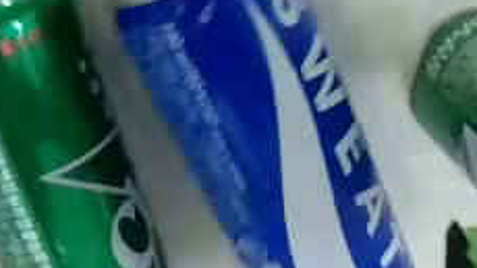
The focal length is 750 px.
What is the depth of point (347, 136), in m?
0.20
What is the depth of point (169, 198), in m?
0.26
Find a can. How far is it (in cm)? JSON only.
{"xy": [214, 15], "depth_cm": 17.9}
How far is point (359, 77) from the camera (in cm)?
25.0
